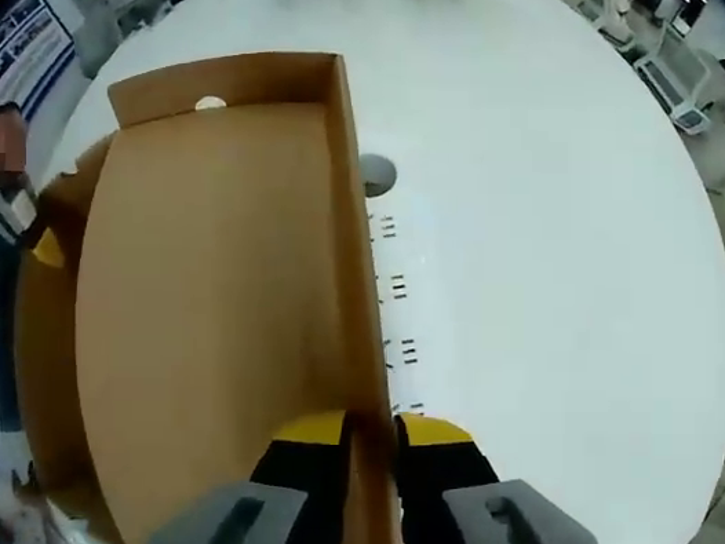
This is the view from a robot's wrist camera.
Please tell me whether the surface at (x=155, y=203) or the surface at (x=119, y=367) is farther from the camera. The surface at (x=155, y=203) is deeper.
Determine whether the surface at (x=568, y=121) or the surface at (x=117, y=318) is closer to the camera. The nearer one is the surface at (x=117, y=318).
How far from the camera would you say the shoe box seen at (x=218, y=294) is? About 0.134 metres.
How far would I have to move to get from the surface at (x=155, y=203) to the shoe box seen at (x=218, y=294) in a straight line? I get 0.076 metres.
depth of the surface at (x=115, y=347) Roughly 0.115 metres.
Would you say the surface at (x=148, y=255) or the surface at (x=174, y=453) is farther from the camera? Probably the surface at (x=148, y=255).
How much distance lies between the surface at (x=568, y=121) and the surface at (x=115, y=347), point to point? ~0.448 metres
